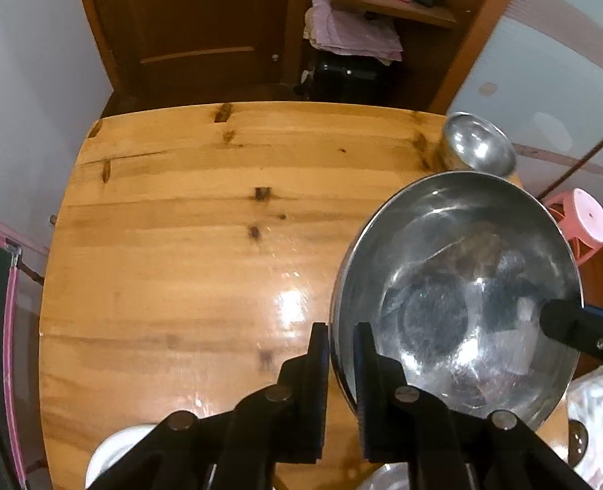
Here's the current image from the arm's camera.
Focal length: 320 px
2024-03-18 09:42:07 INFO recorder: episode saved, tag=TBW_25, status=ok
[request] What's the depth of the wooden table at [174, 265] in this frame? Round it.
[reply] ~32 centimeters
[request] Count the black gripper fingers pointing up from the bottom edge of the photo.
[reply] There are two black gripper fingers.
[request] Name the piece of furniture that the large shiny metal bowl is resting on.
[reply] A wooden table
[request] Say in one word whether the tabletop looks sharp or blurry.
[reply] Sharp
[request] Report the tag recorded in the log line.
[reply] The recorded tag is TBW_25.
